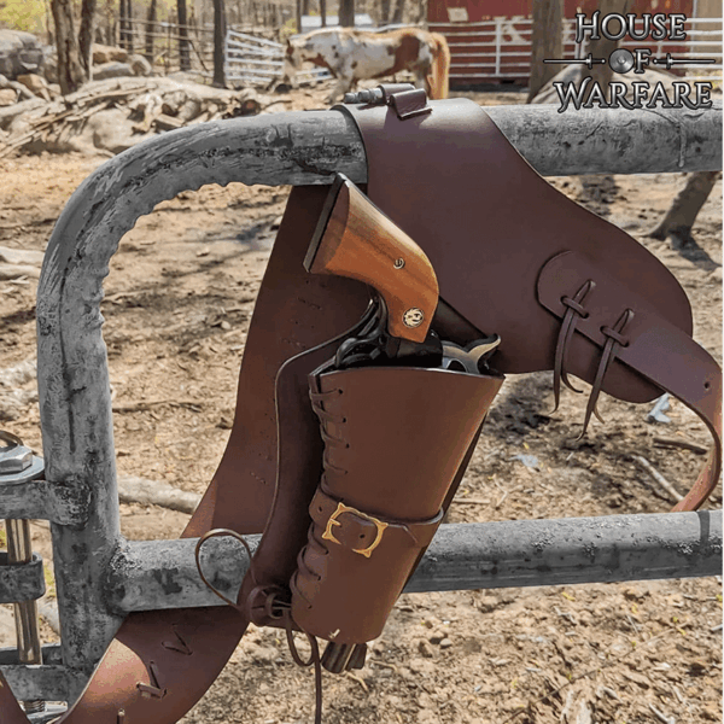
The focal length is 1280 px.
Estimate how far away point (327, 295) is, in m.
0.919
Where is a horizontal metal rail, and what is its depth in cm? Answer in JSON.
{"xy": [454, 559], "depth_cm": 93.0}
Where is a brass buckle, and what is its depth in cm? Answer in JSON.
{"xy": [358, 514], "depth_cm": 85.3}
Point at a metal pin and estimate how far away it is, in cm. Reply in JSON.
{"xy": [24, 607], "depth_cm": 93.1}
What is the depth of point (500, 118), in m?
0.843
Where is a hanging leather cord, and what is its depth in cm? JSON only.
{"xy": [566, 339], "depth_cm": 86.9}
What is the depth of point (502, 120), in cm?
84.3
